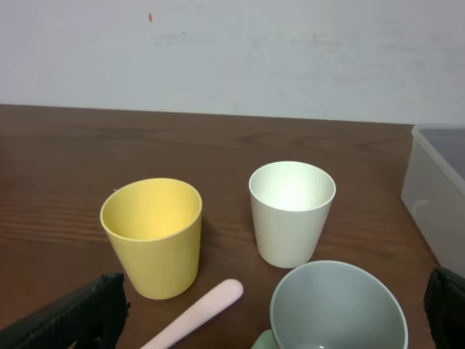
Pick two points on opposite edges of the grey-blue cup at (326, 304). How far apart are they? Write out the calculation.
Real size: about 7.4 cm
Opposite edges: (270, 304), (398, 304)
Apparent size = 398 - 270 = 128 px
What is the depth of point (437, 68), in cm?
54.1
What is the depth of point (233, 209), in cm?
37.7
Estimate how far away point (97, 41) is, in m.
0.528
